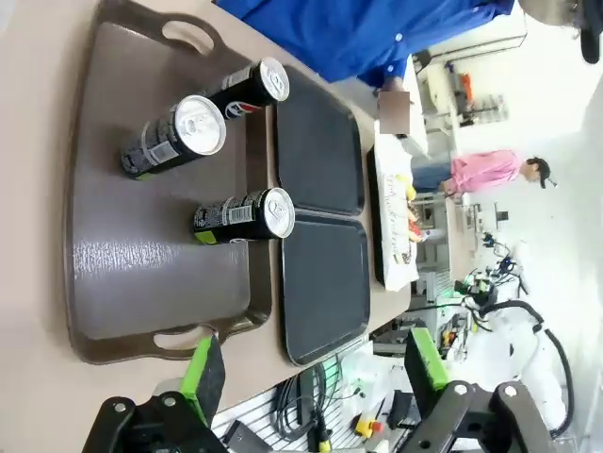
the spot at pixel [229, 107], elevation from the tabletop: 2.4 in
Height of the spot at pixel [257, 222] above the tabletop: 4.4 in
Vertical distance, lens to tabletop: 13.1 in
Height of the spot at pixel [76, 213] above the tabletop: 0.0 in
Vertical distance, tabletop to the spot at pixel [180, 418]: 9.6 in
